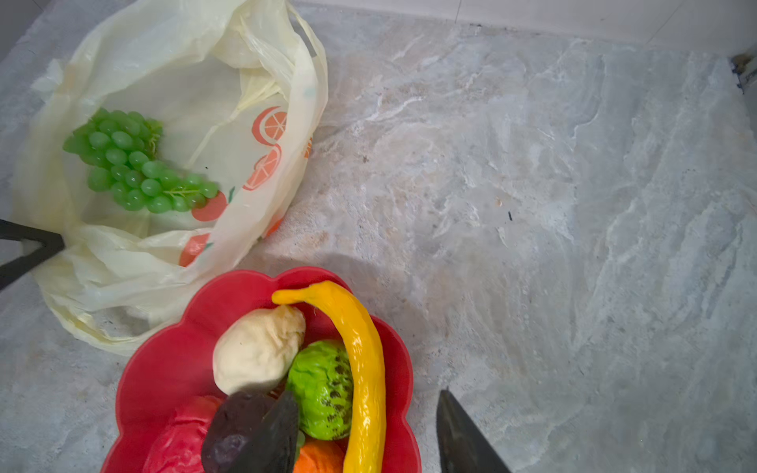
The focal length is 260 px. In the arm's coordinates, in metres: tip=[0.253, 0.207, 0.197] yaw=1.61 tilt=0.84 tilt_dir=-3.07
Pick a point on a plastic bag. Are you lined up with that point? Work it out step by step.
Plastic bag: at (184, 61)
Going straight down, the gripper lands at: (368, 385)
Error right in the picture ≈ -0.182 m
Error up in the picture ≈ 0.284 m
Picture right, in the arm's axes = (cos(yaw), sin(yaw)) = (cos(1.61), sin(1.61)) = (-0.039, 0.999)
Picture up, in the arm's axes = (-sin(yaw), cos(yaw)) = (-0.999, -0.039)
Move = error right × picture right + error up × picture up = -0.182 × (-0.039, 0.999) + 0.284 × (-0.999, -0.039) = (-0.277, -0.193) m
Target = tip + move = (0.253, 0.207) + (-0.277, -0.193) = (-0.024, 0.014) m
Distance to move = √((-0.277)² + (-0.193)²) = 0.338 m
Lined up (within 0.02 m)? 0.338 ≥ 0.02, so no
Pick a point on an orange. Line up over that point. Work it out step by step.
Orange: at (317, 457)
Going straight down, the gripper lands at: (368, 385)
Error right in the picture ≈ -0.039 m
Error up in the picture ≈ -0.049 m
Picture right, in the arm's axes = (cos(yaw), sin(yaw)) = (cos(1.61), sin(1.61)) = (-0.039, 0.999)
Picture up, in the arm's axes = (-sin(yaw), cos(yaw)) = (-0.999, -0.039)
Move = error right × picture right + error up × picture up = -0.039 × (-0.039, 0.999) + (-0.049) × (-0.999, -0.039) = (0.050, -0.037) m
Target = tip + move = (0.253, 0.207) + (0.050, -0.037) = (0.303, 0.170) m
Distance to move = √(0.050² + (-0.037)²) = 0.062 m
Lined up before moving (within 0.02 m)? 0.062 ≥ 0.02, so no
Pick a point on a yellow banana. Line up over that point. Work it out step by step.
Yellow banana: at (360, 348)
Going straight down, the gripper lands at: (368, 385)
Error right in the picture ≈ -0.006 m
Error up in the picture ≈ 0.024 m
Picture right, in the arm's axes = (cos(yaw), sin(yaw)) = (cos(1.61), sin(1.61)) = (-0.039, 0.999)
Picture up, in the arm's axes = (-sin(yaw), cos(yaw)) = (-0.999, -0.039)
Move = error right × picture right + error up × picture up = -0.006 × (-0.039, 0.999) + 0.024 × (-0.999, -0.039) = (-0.024, -0.007) m
Target = tip + move = (0.253, 0.207) + (-0.024, -0.007) = (0.229, 0.200) m
Distance to move = √((-0.024)² + (-0.007)²) = 0.025 m
Lined up before moving (within 0.02 m)? 0.025 ≥ 0.02, so no
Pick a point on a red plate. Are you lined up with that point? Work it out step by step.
Red plate: at (172, 360)
Going straight down, the gripper lands at: (368, 385)
Error right in the picture ≈ -0.179 m
Error up in the picture ≈ 0.019 m
Picture right, in the arm's axes = (cos(yaw), sin(yaw)) = (cos(1.61), sin(1.61)) = (-0.039, 0.999)
Picture up, in the arm's axes = (-sin(yaw), cos(yaw)) = (-0.999, -0.039)
Move = error right × picture right + error up × picture up = -0.179 × (-0.039, 0.999) + 0.019 × (-0.999, -0.039) = (-0.012, -0.180) m
Target = tip + move = (0.253, 0.207) + (-0.012, -0.180) = (0.241, 0.027) m
Distance to move = √((-0.012)² + (-0.180)²) = 0.180 m
Lined up (within 0.02 m)? 0.180 ≥ 0.02, so no
